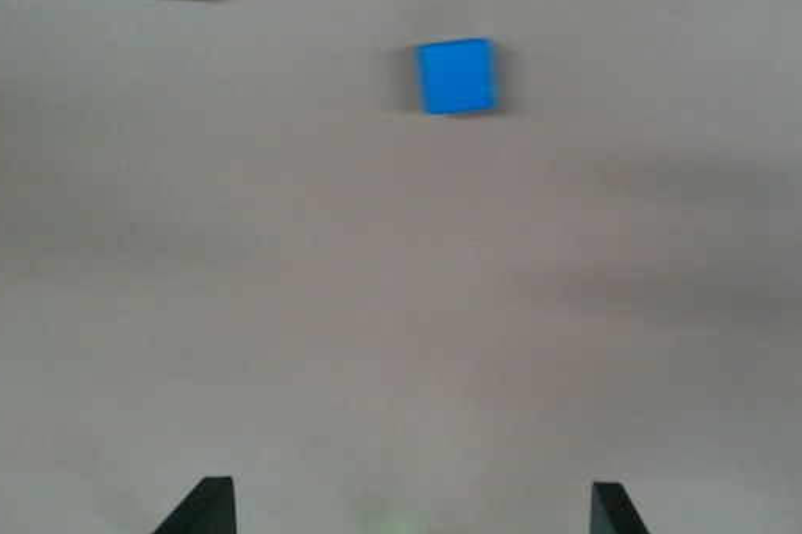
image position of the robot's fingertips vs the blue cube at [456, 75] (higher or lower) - Lower.
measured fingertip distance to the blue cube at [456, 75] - 345 millimeters.
